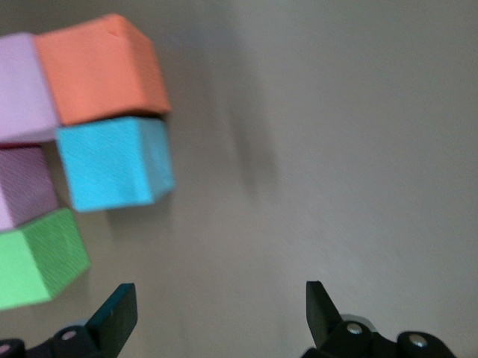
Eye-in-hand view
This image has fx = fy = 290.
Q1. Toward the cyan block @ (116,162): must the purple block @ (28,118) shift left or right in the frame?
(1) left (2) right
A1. 2

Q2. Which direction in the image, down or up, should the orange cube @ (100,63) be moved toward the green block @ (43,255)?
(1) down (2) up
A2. 1

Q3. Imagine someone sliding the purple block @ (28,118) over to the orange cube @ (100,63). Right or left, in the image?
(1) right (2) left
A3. 1

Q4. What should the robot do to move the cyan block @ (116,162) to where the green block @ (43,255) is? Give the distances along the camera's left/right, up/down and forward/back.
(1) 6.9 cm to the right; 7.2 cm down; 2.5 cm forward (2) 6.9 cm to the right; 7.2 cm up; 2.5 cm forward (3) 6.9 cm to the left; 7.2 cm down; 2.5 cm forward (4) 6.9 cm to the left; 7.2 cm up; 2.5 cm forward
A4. 3

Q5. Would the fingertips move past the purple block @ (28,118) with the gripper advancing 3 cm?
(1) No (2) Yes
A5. 1

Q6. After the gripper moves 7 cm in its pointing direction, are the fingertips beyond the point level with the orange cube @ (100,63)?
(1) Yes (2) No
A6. 1

